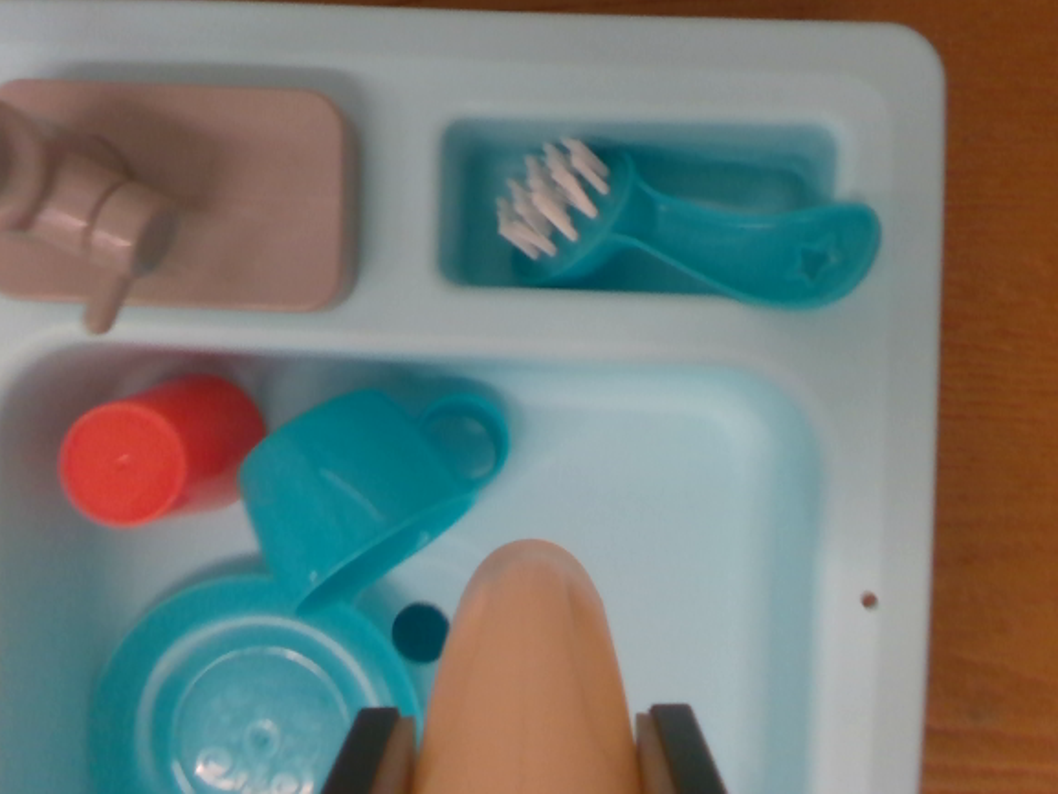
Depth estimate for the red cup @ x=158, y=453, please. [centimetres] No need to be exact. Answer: 28cm
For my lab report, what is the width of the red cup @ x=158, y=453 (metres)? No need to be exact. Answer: 0.03m
